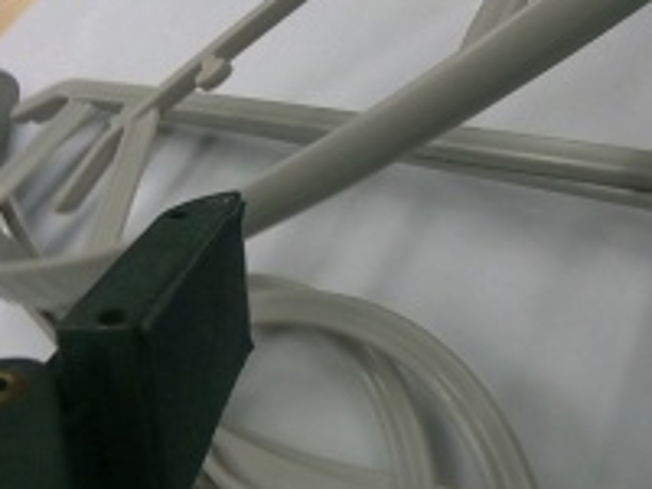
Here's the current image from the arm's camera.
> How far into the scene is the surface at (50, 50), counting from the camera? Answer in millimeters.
372
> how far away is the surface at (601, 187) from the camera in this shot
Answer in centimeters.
18.3
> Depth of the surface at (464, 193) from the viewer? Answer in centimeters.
21.3
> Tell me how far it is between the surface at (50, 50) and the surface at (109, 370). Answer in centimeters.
34.0
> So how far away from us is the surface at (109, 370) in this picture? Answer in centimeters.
7.3
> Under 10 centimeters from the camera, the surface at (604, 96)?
no
